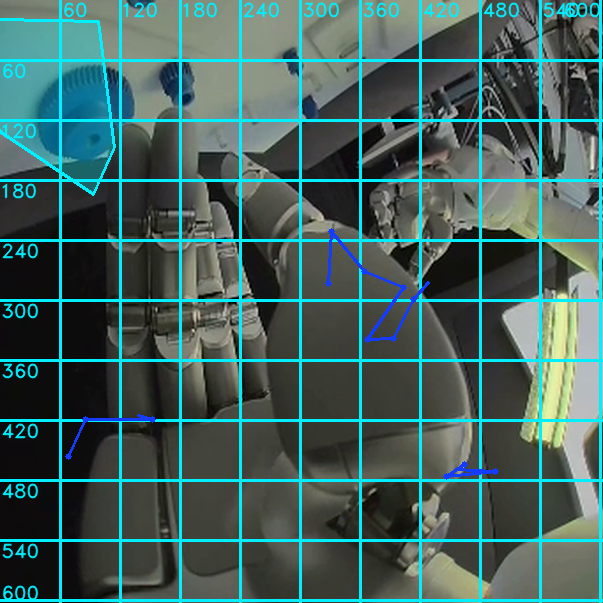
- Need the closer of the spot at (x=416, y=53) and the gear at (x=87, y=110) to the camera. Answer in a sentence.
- Between the gear at (x=87, y=110) and the spot at (x=416, y=53), the nearer to the camera turns out to be the gear at (x=87, y=110).
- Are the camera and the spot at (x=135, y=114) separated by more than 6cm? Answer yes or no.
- yes
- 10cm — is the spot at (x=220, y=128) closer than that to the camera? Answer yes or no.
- no
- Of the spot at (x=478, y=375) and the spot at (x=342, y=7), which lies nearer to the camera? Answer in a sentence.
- Depth-wise, of the spot at (x=478, y=375) and the spot at (x=342, y=7), the nearer is the spot at (x=342, y=7).
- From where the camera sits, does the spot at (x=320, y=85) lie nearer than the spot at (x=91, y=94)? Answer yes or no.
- no
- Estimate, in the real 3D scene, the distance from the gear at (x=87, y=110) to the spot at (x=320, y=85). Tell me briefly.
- Straight-line distance, the gear at (x=87, y=110) to the spot at (x=320, y=85): 21.6cm.
